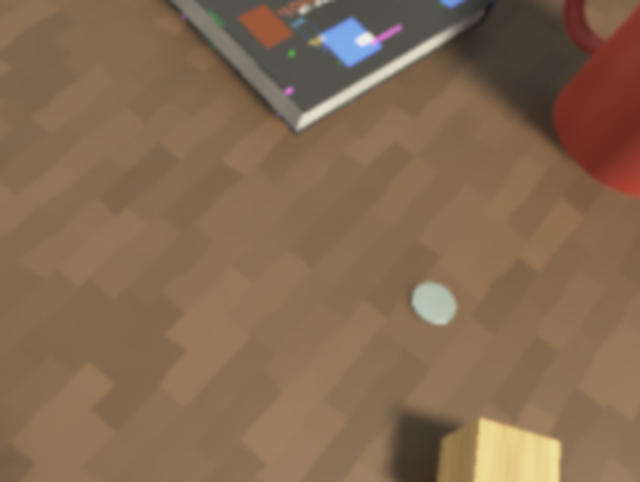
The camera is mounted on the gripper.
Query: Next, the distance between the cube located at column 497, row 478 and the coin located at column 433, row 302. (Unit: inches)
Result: 4
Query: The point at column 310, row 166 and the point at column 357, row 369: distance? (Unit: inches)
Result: 4
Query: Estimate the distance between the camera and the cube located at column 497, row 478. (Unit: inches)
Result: 11
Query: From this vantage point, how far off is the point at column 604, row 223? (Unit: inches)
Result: 16
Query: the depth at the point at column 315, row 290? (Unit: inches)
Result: 13
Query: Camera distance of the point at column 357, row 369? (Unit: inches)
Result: 13
